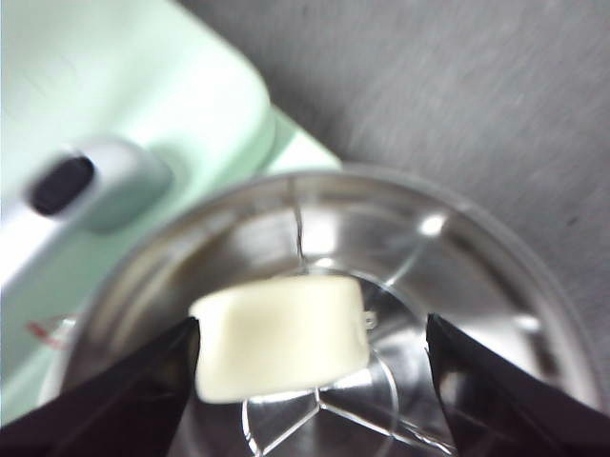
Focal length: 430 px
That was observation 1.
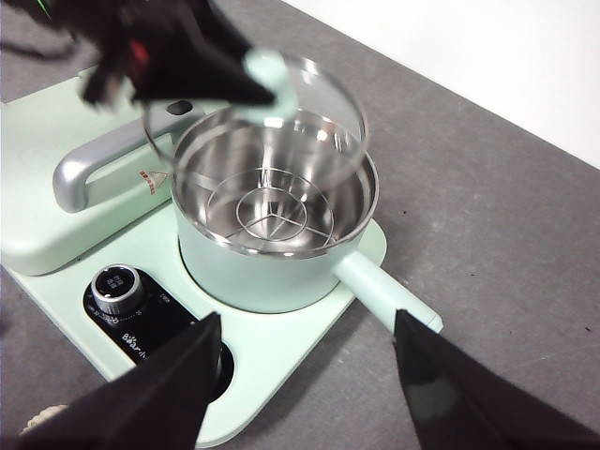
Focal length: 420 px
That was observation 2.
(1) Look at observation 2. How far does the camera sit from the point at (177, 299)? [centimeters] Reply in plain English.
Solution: Roughly 33.4 cm.
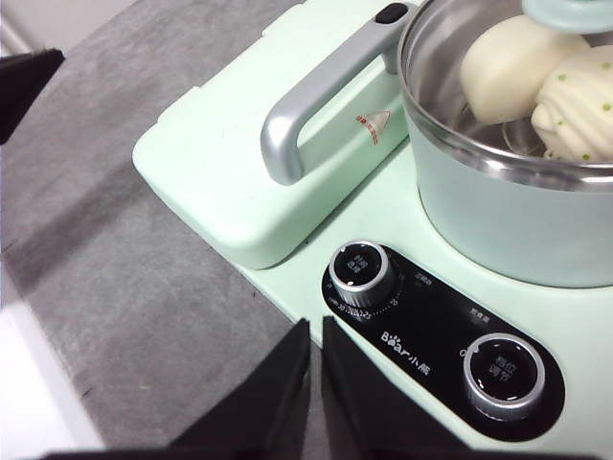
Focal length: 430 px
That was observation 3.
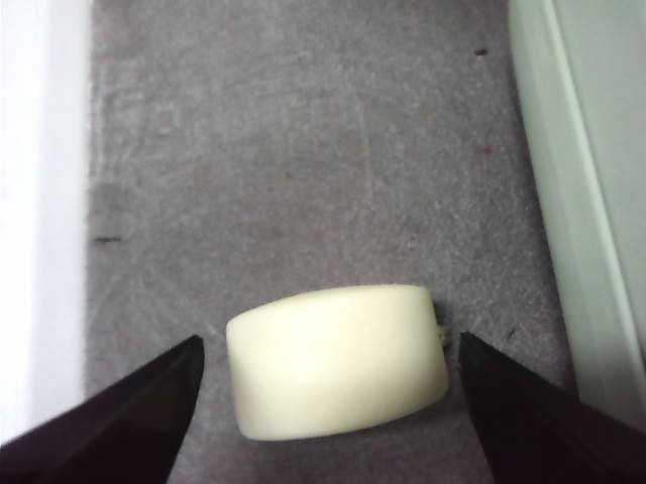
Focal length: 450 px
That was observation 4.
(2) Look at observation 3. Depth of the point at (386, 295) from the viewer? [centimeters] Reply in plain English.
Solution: Roughly 23.6 cm from the viewpoint.
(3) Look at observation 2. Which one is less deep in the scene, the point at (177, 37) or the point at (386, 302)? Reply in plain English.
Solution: The point at (177, 37) is closer.
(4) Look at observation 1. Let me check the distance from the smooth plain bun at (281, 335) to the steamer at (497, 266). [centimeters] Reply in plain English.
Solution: The distance is about 6.7 cm.
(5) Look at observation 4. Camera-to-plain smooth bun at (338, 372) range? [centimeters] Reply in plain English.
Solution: About 11.5 cm.
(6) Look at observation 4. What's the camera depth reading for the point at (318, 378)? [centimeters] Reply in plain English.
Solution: Maybe 11.5 cm.
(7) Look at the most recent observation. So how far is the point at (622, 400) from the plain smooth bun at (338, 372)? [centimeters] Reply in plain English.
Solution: The distance is about 6.7 cm.
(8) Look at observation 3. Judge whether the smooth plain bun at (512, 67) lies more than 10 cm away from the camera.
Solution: yes
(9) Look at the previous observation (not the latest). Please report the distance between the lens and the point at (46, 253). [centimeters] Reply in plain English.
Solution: I'd estimate 43.3 cm.
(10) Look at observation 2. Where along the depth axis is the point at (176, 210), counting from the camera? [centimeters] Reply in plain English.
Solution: It's about 30.0 cm away.
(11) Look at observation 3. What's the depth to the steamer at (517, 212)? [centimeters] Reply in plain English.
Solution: I'd estimate 18.3 cm.
